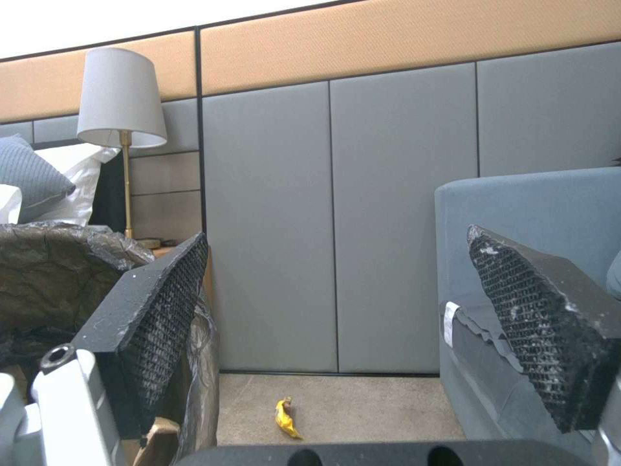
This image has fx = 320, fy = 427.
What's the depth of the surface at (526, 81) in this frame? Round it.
94 centimeters
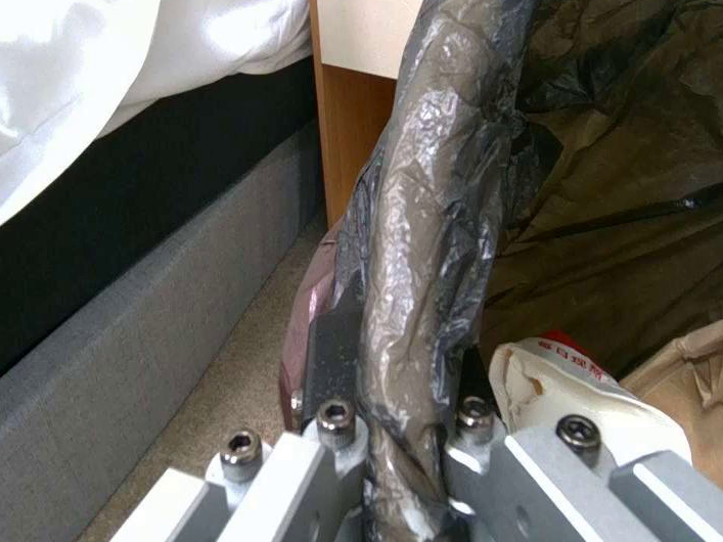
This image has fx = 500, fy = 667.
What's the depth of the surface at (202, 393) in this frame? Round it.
67 centimeters
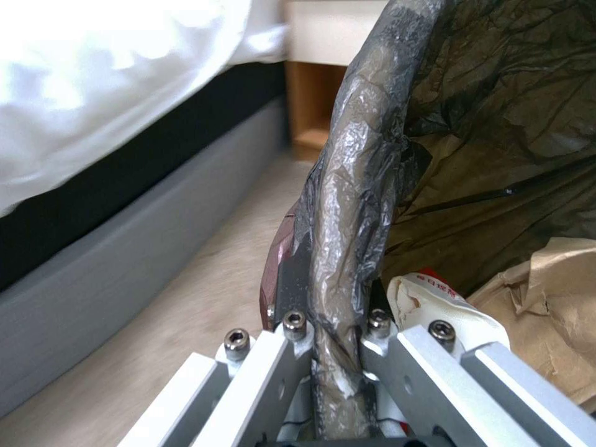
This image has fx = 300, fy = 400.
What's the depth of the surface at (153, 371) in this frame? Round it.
57 centimeters
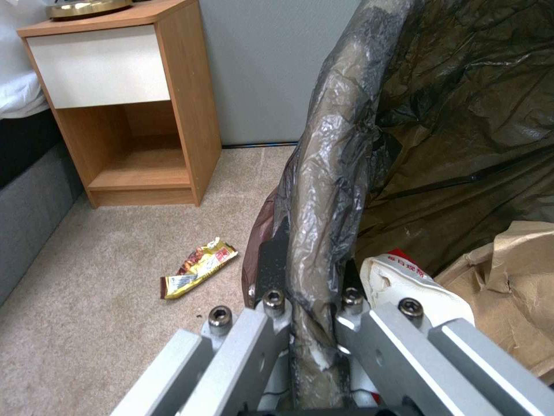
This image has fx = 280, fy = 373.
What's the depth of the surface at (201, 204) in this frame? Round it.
86 centimeters
